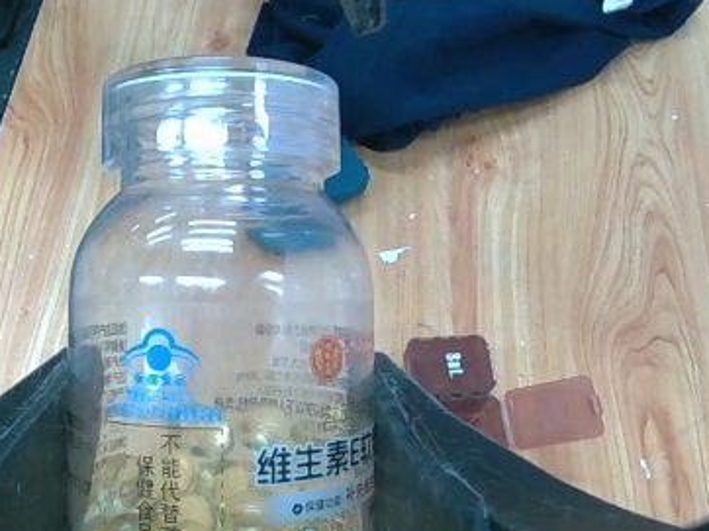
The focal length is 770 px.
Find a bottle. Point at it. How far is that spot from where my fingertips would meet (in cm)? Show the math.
Where the fingertips would meet: pixel (225, 372), depth: about 14.9 cm
Bottle: pixel (226, 453), depth: about 10.2 cm
Ahead = object depth - fingertip depth = 10.2 - 14.9 = -4.7 cm
Right of the fingertips: about 0.2 cm
Down from the fingertips: about 0.5 cm
Straight-line distance = sqrt(ahead^2 + right^2 + down^2) = sqrt((-4.7)^2 + 0.2^2 + 0.5^2) = 4.7 cm
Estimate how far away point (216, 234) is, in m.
0.106
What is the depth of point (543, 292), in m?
0.400
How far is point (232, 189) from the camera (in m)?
0.109
